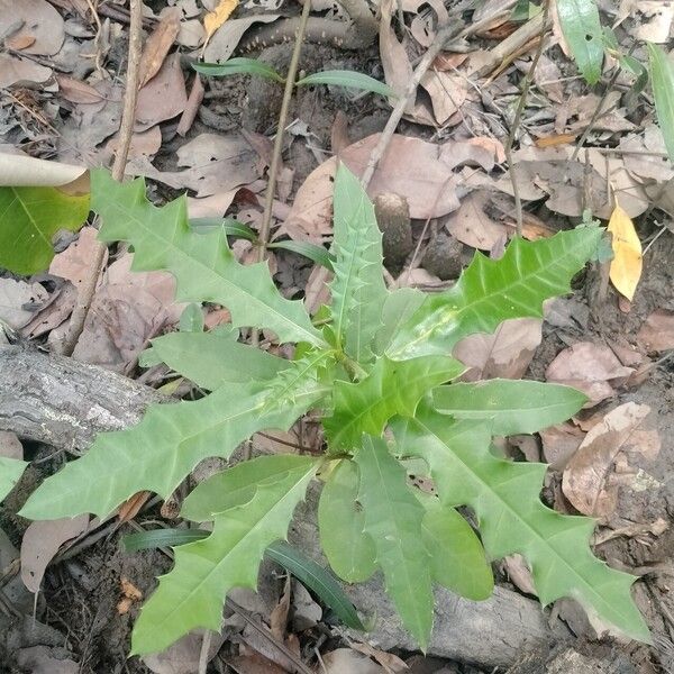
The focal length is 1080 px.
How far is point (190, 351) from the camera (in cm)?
56.5
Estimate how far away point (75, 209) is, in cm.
59.4
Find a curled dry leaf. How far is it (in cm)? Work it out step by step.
Position in the image: (603, 458)
Opposite edges: (575, 507), (639, 404)
Apparent size = √((639 − 575)² + (507 − 404)²) = 121 px
Physical size ≈ 7.3 cm
Distance from the camera = focal length × physical size / apparent size = 1080 × 7.3 / 121 = 65.2 cm
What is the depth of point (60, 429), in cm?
58.4
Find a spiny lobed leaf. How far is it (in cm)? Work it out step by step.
Position in the image: (165, 447)
Opposite edges: (21, 510), (320, 386)
Apparent size = √((320 − 21)² + (510 − 386)²) = 324 px
Physical size ≈ 15.4 cm
Distance from the camera = focal length × physical size / apparent size = 1080 × 15.4 / 324 = 51.3 cm
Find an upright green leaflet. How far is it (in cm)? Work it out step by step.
Position in the image: (355, 267)
Opposite edges: (344, 166), (360, 362)
Apparent size = √((360 − 344)² + (362 − 166)²) = 197 px
Physical size ≈ 10.2 cm
Distance from the camera = focal length × physical size / apparent size = 1080 × 10.2 / 197 = 55.9 cm
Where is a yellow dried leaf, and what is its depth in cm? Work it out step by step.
Position in the image: (625, 253)
Opposite edges: (617, 202), (628, 299)
Apparent size = √((628 − 617)² + (299 − 202)²) = 98 px
Physical size ≈ 6.4 cm
Distance from the camera = focal length × physical size / apparent size = 1080 × 6.4 / 98 = 70.5 cm
